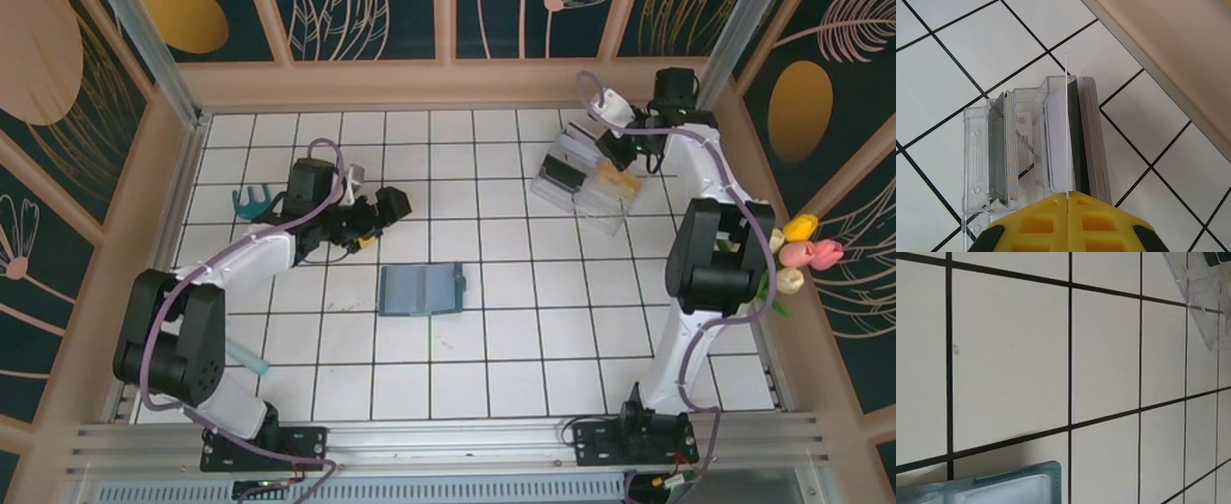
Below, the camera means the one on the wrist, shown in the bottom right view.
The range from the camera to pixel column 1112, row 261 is 32.2 cm.
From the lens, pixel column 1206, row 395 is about 49.1 cm away.
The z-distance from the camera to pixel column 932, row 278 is 19.9 cm.
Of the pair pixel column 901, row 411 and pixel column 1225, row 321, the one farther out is pixel column 1225, row 321.
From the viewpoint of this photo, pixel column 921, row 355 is 19.7 cm away.
